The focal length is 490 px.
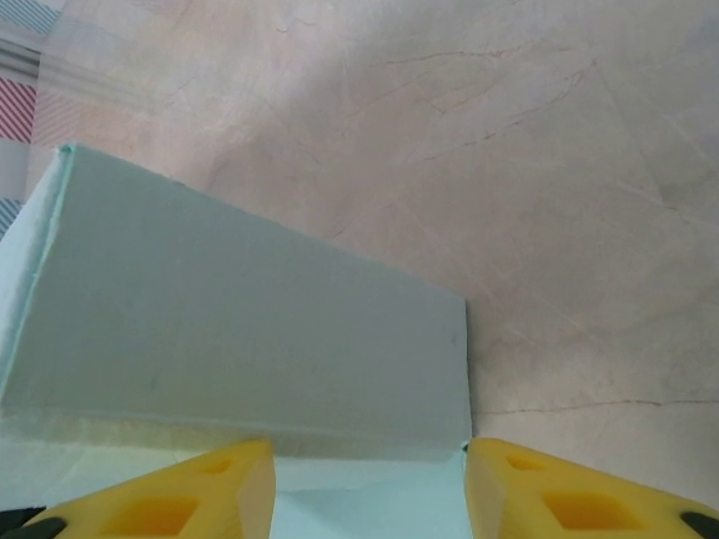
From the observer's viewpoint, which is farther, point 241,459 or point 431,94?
point 431,94

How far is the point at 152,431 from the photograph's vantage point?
78 mm

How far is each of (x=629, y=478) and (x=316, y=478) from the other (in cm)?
7.0

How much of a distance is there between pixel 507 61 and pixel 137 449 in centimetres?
13.0

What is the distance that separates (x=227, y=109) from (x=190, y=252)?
0.629ft

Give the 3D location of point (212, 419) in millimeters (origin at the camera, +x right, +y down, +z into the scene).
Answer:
(-25, 26, 83)

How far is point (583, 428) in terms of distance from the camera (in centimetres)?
11.1

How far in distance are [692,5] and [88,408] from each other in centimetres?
13.8

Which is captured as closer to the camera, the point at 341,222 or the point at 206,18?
the point at 341,222

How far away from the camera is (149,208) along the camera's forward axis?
8.2 cm

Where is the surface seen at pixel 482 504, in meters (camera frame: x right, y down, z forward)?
(0.020, 0.039, 0.080)

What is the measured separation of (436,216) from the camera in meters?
0.149

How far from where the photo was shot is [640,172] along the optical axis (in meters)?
0.108

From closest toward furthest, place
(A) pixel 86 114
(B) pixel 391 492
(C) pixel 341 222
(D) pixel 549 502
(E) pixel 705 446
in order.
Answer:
(D) pixel 549 502 → (E) pixel 705 446 → (B) pixel 391 492 → (C) pixel 341 222 → (A) pixel 86 114

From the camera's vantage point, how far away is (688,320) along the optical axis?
0.323ft

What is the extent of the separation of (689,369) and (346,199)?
0.388 ft

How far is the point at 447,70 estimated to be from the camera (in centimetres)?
15.1

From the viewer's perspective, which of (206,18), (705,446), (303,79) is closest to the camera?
(705,446)

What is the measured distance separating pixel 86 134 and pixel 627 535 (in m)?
0.520

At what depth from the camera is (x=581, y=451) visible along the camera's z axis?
0.111 m

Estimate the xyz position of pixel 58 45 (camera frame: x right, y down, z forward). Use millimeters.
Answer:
(-368, -273, 599)

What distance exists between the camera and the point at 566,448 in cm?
11.3

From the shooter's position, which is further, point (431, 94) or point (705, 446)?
point (431, 94)
